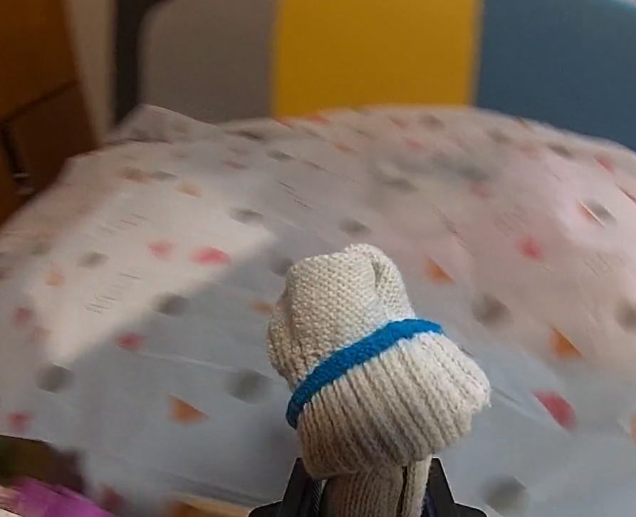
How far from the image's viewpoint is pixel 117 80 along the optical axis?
105.6cm

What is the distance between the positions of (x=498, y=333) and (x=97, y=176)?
31.25 inches

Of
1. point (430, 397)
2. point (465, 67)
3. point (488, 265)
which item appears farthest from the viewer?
point (465, 67)

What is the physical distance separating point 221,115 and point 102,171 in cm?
27.8

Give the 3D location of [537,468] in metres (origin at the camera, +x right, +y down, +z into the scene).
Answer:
(0.156, 0.145, 0.257)

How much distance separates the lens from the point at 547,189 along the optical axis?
470mm

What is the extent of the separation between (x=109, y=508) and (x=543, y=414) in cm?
34.3

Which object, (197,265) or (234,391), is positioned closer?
(234,391)

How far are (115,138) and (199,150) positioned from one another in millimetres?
423

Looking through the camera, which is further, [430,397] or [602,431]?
[602,431]

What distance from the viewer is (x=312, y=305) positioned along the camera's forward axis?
0.098 meters

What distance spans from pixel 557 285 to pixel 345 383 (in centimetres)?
36.6

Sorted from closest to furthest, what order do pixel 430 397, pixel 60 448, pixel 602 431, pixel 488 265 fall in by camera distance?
1. pixel 430 397
2. pixel 602 431
3. pixel 60 448
4. pixel 488 265

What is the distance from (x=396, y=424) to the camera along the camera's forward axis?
7.8 centimetres

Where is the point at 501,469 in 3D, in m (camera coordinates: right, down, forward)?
(0.128, 0.145, 0.260)

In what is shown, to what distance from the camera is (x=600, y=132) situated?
657 millimetres

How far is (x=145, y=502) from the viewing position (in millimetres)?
263

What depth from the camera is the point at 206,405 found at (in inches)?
13.09

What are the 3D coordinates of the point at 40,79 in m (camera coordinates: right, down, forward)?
(-0.899, -0.631, 1.132)

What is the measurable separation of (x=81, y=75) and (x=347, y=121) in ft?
3.609

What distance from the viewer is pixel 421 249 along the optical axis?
0.496m

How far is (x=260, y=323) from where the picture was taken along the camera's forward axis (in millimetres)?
407

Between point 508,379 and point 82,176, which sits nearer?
point 508,379
